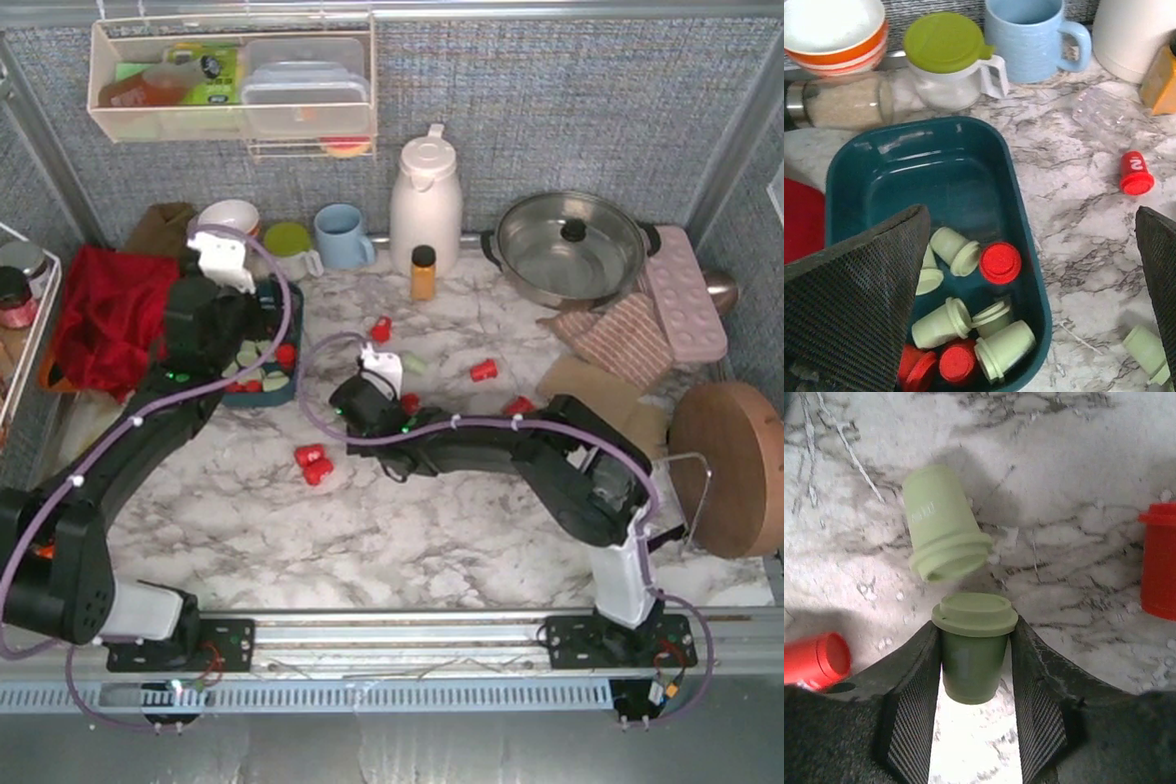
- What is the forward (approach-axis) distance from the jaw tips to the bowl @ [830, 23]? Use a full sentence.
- The gripper's remaining advance to be level with the bowl @ [830, 23] is 32.4 cm.
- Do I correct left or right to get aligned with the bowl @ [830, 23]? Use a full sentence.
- The bowl @ [830, 23] is positioned to the gripper's left.
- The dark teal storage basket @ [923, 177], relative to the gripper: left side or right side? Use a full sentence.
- Compared with the jaws, the dark teal storage basket @ [923, 177] is off to the left.
